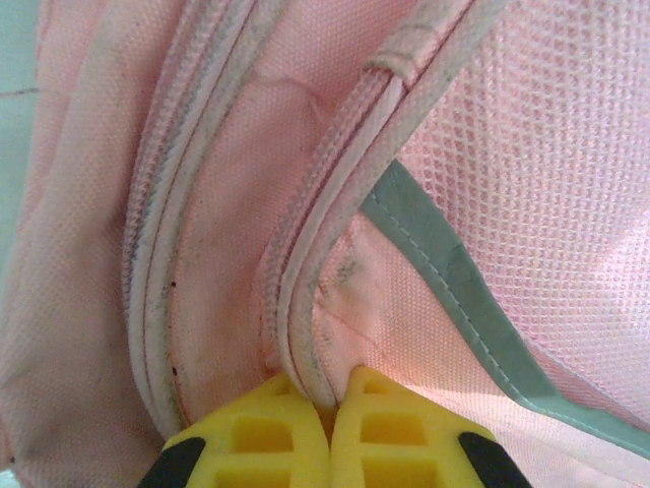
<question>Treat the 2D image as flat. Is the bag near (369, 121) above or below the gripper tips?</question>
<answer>Above.</answer>
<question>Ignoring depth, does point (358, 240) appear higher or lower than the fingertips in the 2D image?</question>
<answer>Higher.</answer>
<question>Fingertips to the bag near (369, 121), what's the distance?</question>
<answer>Approximately 6.1 centimetres.</answer>
